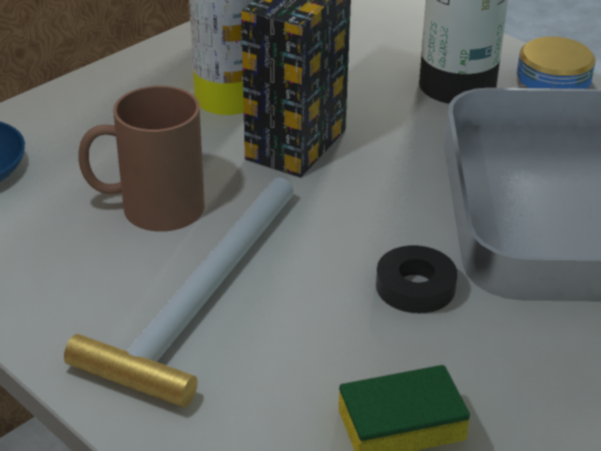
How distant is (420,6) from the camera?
4.841 feet

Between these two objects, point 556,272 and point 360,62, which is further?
point 360,62

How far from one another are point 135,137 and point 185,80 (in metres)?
0.295

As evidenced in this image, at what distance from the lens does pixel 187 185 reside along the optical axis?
1.086 metres

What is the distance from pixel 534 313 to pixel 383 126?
0.319 m

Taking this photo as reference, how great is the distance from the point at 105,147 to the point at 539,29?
1778 mm

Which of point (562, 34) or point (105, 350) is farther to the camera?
point (562, 34)

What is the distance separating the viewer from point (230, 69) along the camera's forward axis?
1235 millimetres

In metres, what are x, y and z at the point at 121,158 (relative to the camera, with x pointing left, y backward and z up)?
(0.165, -1.076, 0.062)

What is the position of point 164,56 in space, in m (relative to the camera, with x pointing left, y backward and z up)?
(0.159, -1.368, 0.198)

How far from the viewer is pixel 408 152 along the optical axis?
121.5cm

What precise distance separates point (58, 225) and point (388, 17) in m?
0.545

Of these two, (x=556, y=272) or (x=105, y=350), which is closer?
(x=105, y=350)

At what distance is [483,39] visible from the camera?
4.078ft

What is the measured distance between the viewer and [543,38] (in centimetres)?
134.0

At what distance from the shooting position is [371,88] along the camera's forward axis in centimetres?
131.6

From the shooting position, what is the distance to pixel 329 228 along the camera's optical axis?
3.649ft
